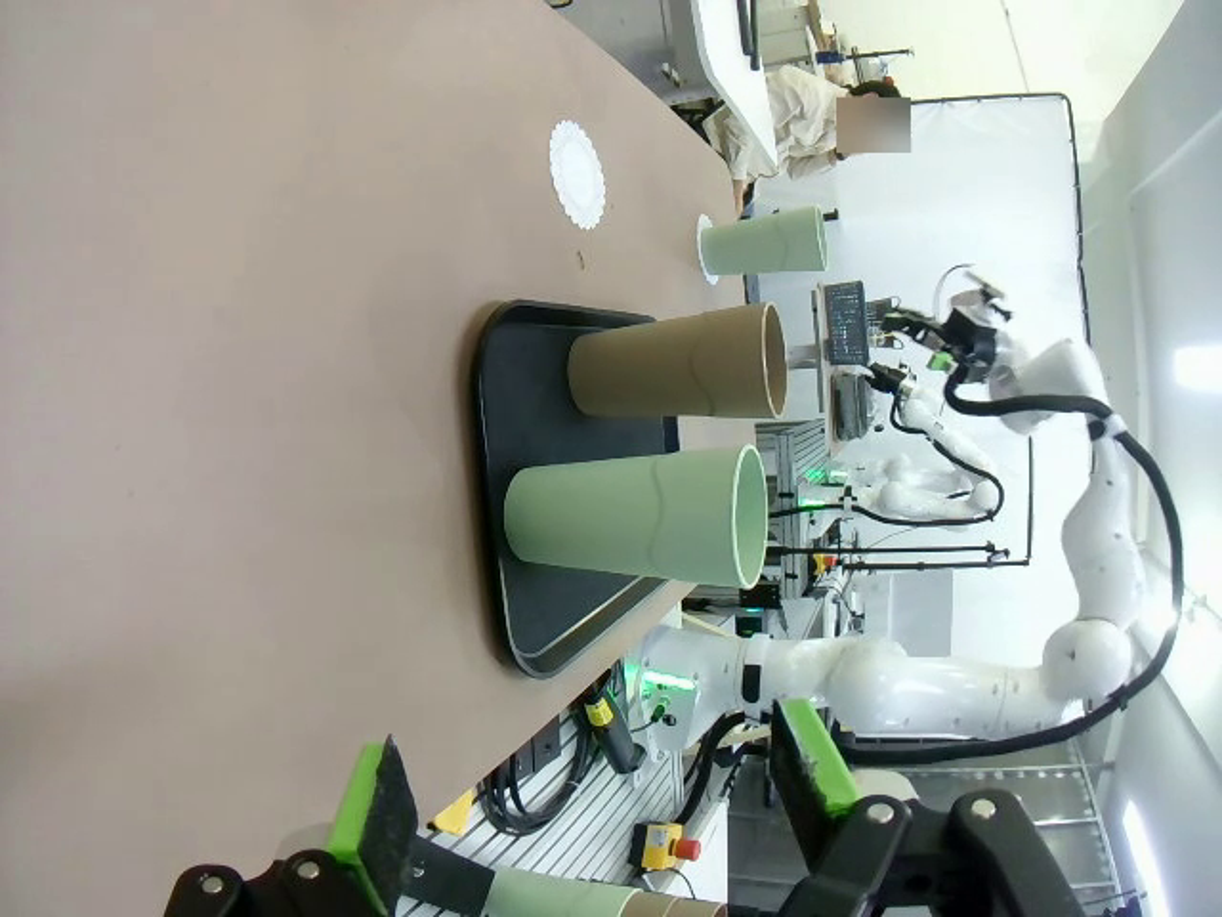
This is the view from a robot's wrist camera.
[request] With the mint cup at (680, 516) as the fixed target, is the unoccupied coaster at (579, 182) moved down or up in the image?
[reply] down
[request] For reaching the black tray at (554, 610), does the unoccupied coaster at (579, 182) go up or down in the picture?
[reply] down
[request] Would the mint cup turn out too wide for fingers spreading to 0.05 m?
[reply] Yes
